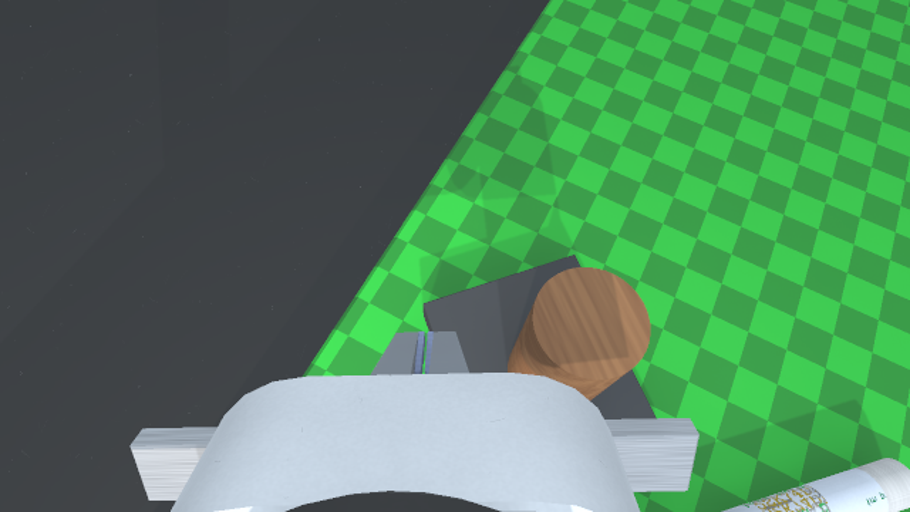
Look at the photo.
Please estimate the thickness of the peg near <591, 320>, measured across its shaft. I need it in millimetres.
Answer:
33 millimetres
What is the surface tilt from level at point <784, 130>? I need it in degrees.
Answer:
0°
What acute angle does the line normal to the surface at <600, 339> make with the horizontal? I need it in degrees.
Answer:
90°
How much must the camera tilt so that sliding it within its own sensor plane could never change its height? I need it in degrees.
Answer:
26°
